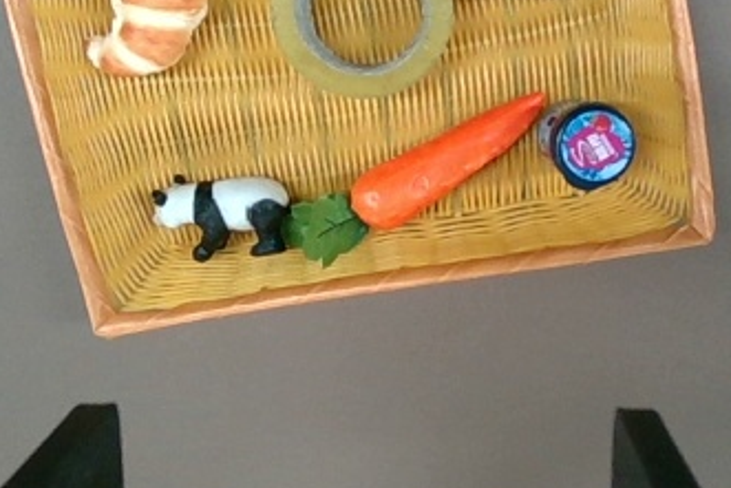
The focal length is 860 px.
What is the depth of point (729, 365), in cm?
60.1
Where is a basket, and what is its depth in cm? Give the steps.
Pixel: (601, 34)
Edges: (34, 114), (685, 4)
Apparent size = sqrt((685 - 34)^2 + (114 - 4)^2) = 660 px
True size: about 39.6 cm
Depth = focal length * true size / apparent size = 860 * 39.6 / 660 = 51.6 cm
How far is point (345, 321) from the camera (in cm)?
60.0
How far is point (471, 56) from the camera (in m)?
0.572
